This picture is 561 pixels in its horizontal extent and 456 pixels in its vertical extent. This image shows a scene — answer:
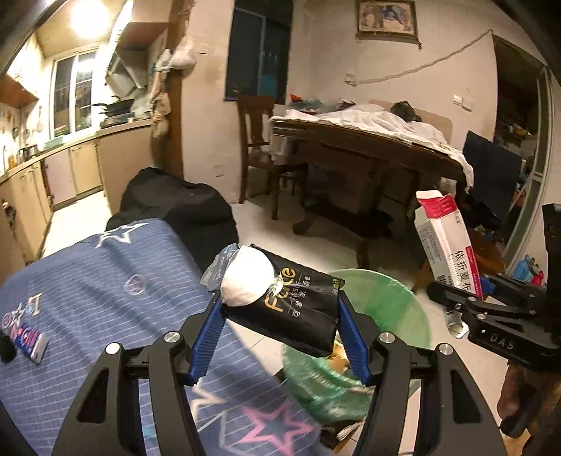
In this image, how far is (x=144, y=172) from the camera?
1.284 meters

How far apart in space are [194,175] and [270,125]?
0.798m

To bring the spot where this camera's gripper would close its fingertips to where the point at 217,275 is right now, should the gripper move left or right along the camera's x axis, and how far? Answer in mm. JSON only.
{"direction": "left", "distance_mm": 40}

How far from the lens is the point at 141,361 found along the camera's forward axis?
6.0 centimetres

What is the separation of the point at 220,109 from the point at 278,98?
2.699 ft

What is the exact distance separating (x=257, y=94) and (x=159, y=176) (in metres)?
1.175

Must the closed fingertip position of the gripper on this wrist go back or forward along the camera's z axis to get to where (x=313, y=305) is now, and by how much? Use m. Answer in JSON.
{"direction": "back", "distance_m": 0.024}

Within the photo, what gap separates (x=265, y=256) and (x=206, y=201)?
1.219 metres

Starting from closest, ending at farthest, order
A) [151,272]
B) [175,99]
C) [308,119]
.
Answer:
[151,272]
[308,119]
[175,99]

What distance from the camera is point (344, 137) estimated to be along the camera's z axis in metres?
0.706

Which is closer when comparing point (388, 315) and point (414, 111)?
point (388, 315)

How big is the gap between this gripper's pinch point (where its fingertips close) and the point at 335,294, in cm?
3.6

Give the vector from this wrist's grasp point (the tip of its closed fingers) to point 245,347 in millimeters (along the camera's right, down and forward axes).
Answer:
(-42, 95, 108)

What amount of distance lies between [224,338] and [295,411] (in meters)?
0.123

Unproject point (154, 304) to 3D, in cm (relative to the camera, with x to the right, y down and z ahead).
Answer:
(-18.2, 9.2, 26.4)

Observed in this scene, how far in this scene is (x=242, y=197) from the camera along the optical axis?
6.084 feet

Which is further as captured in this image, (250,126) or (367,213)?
(250,126)

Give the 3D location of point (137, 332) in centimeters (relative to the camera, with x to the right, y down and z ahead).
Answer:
(-18.9, 12.2, 22.1)

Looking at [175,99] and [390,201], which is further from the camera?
[390,201]

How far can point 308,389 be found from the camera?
9.63 inches

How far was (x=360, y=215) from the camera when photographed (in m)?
1.259

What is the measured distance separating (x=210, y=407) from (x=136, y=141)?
5.645ft

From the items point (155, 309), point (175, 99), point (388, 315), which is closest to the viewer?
point (155, 309)

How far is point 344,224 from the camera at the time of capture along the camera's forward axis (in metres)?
1.238

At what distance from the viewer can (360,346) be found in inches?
2.90

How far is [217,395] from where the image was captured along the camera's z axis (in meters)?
0.178

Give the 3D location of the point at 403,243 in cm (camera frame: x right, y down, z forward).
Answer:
(93.9, 2.3, 145.6)
